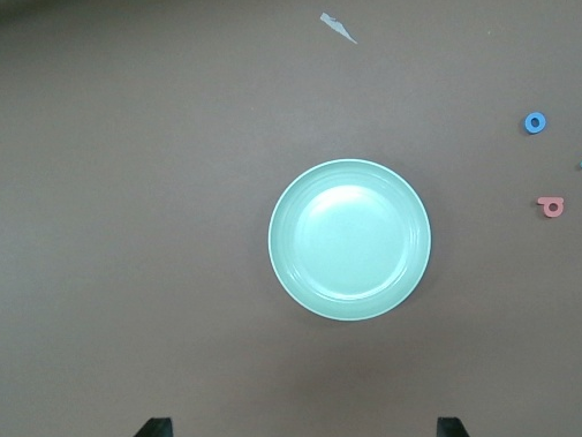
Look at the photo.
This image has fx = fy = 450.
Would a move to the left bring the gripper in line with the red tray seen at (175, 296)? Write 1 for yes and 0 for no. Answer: no red tray in view
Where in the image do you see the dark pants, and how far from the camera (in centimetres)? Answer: not in the image
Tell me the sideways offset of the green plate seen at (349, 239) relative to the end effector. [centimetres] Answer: right: 2.9
